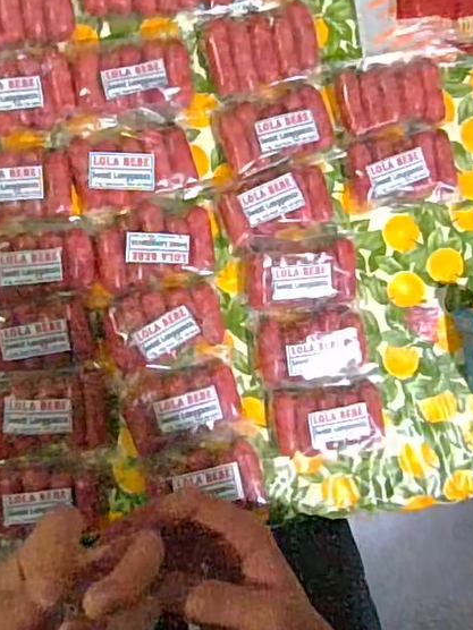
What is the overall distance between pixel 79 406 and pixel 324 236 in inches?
13.43

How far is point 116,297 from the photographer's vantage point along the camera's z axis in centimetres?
73.4

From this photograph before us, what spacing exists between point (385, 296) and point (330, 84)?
0.27m

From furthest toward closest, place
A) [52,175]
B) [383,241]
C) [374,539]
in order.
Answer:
[374,539] → [383,241] → [52,175]

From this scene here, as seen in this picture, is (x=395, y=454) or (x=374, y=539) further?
(x=374, y=539)

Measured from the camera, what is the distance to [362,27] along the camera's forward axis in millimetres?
752

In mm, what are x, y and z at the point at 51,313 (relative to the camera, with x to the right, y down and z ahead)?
(-201, -3, 706)

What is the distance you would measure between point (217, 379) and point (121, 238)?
195 millimetres

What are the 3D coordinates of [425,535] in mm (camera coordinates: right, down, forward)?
(444, 513, 1522)

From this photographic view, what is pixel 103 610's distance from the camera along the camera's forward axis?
0.33 metres

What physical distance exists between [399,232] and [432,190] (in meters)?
0.07

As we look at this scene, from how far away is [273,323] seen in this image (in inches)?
29.46

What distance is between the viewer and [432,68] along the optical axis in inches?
29.13

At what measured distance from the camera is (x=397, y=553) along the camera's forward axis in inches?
59.85

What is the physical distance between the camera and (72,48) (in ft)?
2.32

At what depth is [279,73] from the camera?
28.92 inches

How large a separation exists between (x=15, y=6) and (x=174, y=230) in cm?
30.1

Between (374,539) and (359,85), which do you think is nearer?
(359,85)

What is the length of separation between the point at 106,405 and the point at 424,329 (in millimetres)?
397

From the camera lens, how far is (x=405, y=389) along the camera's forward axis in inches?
31.34

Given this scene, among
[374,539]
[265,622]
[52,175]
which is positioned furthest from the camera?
[374,539]

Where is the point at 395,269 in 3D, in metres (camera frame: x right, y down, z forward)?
(0.198, -0.058, 0.787)

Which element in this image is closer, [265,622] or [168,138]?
[265,622]
